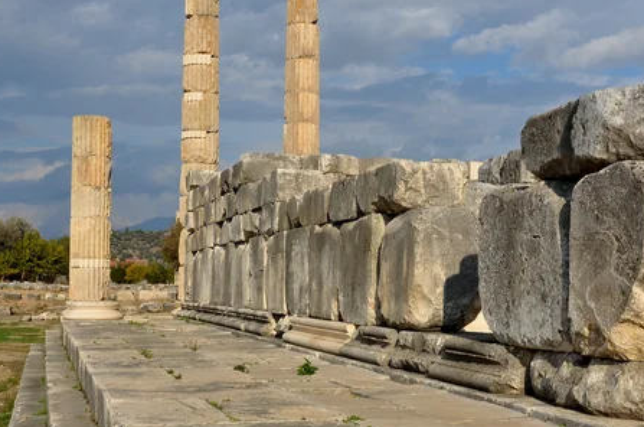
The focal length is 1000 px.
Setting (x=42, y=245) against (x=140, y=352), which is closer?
(x=140, y=352)

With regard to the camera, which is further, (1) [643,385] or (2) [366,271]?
(2) [366,271]

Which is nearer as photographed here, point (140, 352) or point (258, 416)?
point (258, 416)

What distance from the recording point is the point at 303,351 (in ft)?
34.3

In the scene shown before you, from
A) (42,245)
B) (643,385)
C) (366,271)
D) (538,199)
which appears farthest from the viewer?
(42,245)

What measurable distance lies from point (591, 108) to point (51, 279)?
172ft

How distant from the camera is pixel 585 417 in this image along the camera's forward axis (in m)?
5.28

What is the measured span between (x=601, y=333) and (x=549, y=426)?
24.1 inches

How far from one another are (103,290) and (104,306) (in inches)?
16.9

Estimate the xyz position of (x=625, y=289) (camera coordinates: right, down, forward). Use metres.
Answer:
(1.63, 0.40, 5.32)

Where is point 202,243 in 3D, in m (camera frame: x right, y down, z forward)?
(-2.18, 0.54, 18.40)

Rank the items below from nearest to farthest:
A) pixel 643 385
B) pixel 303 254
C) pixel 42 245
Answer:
pixel 643 385 → pixel 303 254 → pixel 42 245

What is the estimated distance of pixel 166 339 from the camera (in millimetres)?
12371

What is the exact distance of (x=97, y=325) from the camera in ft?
53.4

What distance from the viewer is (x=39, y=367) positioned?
12366 millimetres

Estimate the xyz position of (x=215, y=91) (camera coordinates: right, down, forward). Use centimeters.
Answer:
(-264, -302, 2513)

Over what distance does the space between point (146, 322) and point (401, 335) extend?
9.68 metres

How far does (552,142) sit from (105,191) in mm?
14321

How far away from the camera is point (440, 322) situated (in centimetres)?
813

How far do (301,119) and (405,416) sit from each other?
67.7ft

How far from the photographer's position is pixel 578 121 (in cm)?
581

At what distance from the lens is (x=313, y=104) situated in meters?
26.0

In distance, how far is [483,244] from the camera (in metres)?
6.82
